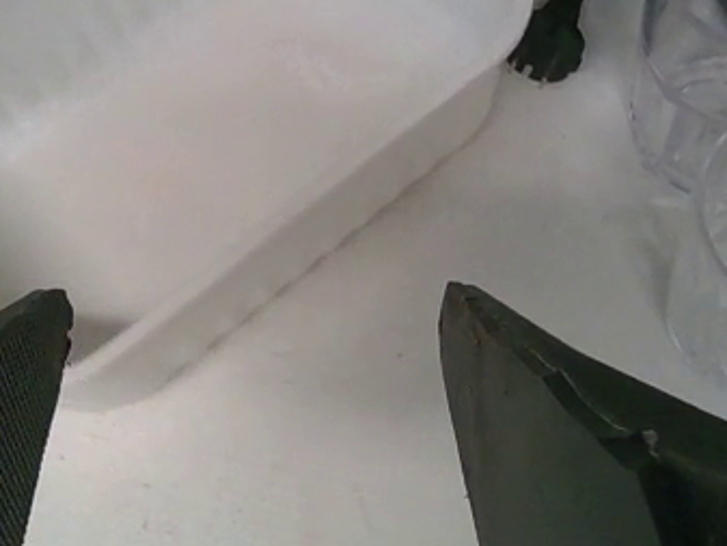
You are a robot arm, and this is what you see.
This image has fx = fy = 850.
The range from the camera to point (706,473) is 7 cm.
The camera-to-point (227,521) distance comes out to 28 cm.
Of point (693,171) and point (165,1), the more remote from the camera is point (165,1).
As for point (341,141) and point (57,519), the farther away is point (341,141).
